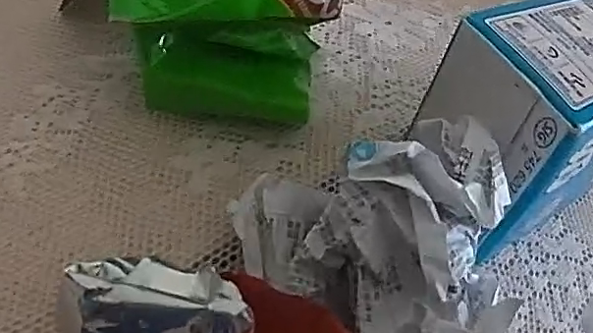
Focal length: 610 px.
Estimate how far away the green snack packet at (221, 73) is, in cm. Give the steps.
True size ≈ 4.8 cm
Edges: (140, 73), (310, 73)
Size in pixels = 310 - 140 = 170 px
Distance from the camera = focal length · true size / size in pixels = 610 · 4.8 / 170 = 17.2 cm
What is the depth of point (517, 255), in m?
0.171
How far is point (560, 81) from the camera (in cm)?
12.0
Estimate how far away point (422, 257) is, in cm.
11.0
